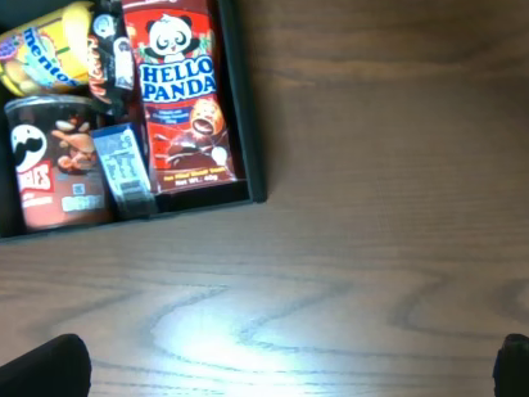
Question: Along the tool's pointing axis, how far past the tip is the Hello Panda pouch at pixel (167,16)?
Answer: 0.238 metres

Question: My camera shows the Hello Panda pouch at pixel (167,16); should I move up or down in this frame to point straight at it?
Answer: up

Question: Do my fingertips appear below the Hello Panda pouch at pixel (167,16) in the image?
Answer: yes

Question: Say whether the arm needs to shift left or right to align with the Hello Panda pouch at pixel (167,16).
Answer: left

